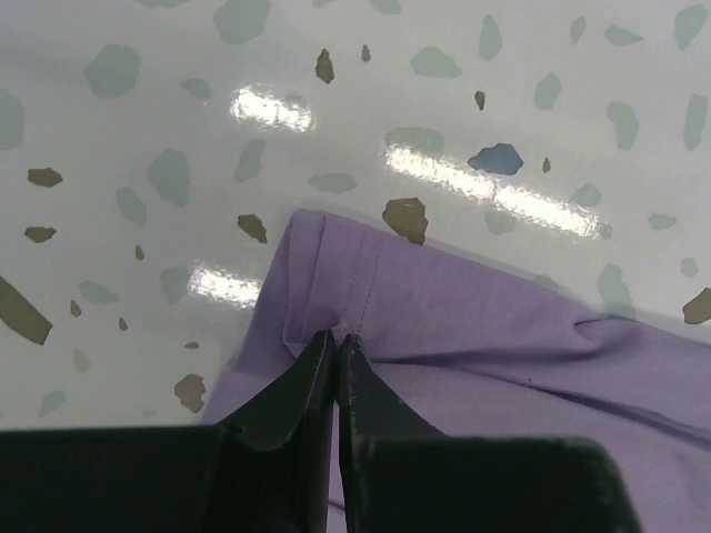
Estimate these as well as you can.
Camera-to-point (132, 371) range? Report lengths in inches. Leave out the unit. 6.6
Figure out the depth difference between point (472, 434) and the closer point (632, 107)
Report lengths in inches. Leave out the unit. 1.0
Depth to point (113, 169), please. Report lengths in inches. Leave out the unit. 5.8
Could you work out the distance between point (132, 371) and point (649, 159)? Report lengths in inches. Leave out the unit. 8.3
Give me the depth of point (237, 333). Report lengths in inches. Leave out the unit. 6.5
